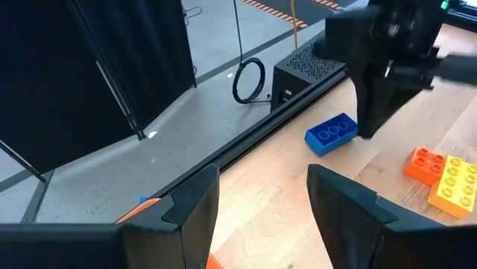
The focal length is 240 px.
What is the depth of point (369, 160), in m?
0.30
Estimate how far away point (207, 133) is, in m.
1.40
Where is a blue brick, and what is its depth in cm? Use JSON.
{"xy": [329, 133], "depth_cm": 30.5}
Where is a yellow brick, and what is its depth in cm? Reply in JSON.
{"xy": [454, 187], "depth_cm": 25.4}
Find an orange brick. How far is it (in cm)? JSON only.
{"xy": [425, 164], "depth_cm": 27.3}
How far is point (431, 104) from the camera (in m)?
0.36
